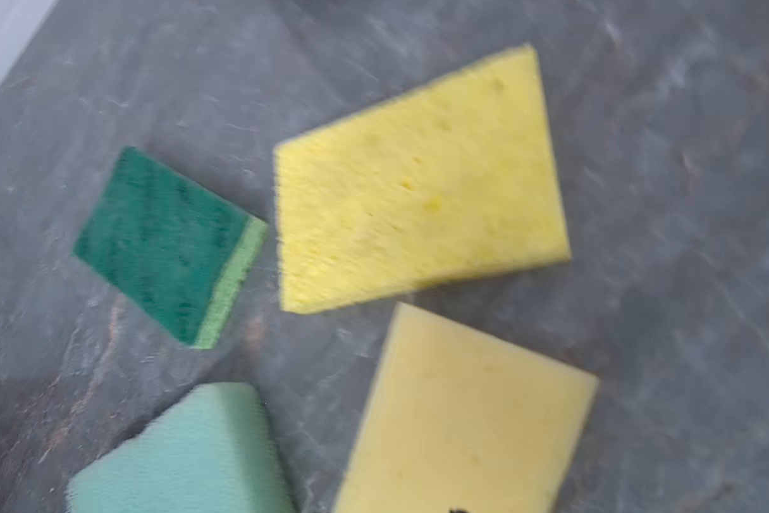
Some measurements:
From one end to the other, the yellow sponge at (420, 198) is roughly 120 millimetres.
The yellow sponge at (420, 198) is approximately 78 millimetres in width.
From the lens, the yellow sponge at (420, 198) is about 171 millimetres away.
